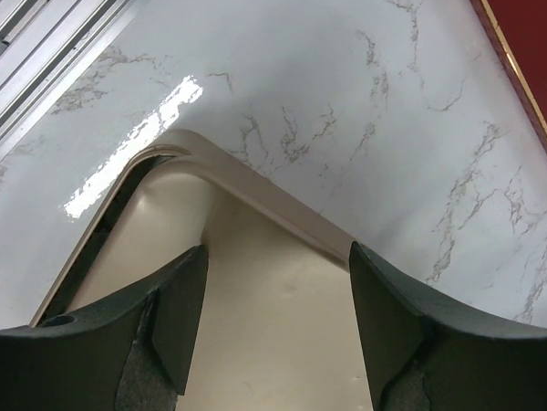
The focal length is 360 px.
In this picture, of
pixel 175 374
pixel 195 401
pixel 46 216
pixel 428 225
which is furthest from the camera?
pixel 428 225

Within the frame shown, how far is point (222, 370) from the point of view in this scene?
0.179 meters

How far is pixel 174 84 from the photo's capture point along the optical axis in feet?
0.657

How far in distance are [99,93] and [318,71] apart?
12.3 centimetres

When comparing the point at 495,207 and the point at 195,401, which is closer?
the point at 195,401

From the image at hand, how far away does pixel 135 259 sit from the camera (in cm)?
15.3

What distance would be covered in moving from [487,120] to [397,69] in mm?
72

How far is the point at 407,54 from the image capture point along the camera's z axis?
21.0 cm

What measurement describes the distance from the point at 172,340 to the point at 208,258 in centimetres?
5.3

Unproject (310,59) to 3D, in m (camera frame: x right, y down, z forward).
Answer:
(0.021, -0.083, 0.204)

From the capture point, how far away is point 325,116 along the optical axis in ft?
0.709

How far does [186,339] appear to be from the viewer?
11.8cm

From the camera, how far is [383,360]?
10.2 cm

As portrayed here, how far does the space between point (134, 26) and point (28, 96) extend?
80 mm

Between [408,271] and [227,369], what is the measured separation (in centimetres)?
15.1

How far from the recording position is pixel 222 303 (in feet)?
0.543

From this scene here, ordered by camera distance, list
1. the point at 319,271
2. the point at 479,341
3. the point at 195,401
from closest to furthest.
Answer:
1. the point at 479,341
2. the point at 319,271
3. the point at 195,401

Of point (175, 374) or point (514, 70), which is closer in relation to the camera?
point (175, 374)

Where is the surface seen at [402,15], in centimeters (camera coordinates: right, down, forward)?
(7.4, -10.8, 20.2)

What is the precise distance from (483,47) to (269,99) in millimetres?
134

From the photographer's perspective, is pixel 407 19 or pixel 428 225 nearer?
pixel 407 19

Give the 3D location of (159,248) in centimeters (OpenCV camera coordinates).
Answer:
(-4.8, 1.8, 15.3)

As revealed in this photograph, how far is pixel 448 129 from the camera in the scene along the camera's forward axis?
0.748ft
